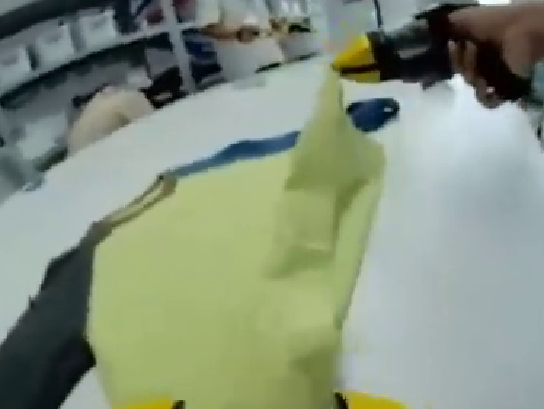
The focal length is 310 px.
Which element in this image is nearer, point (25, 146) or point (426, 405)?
point (426, 405)

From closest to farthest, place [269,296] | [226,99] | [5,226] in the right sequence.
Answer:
[269,296] → [5,226] → [226,99]

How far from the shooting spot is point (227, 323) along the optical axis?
17.8 centimetres

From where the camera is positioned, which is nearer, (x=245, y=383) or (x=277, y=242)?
(x=245, y=383)

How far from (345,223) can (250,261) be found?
0.08m

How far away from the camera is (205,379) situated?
0.483 feet

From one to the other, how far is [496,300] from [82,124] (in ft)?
5.13

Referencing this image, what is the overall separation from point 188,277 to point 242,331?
0.07 meters

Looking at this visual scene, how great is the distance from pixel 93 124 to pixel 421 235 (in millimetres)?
1462

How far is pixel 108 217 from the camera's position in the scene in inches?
13.52

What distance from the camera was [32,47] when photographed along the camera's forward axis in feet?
4.61

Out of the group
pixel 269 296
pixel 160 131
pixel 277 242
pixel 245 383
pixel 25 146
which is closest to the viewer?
pixel 245 383

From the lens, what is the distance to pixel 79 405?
0.14 metres

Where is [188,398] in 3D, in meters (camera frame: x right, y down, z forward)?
(-0.044, 0.103, 0.138)

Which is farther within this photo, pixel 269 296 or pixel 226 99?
pixel 226 99

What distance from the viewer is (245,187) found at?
1.084 ft

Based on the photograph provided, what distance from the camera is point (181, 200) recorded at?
13.12 inches

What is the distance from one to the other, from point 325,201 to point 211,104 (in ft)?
2.20

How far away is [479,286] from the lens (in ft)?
0.55

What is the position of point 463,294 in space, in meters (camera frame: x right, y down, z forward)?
(0.125, 0.051, 0.167)

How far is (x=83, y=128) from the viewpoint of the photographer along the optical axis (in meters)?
1.24

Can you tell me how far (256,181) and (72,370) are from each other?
25.4 cm

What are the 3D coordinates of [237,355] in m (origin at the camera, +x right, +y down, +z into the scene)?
(-0.018, 0.084, 0.157)
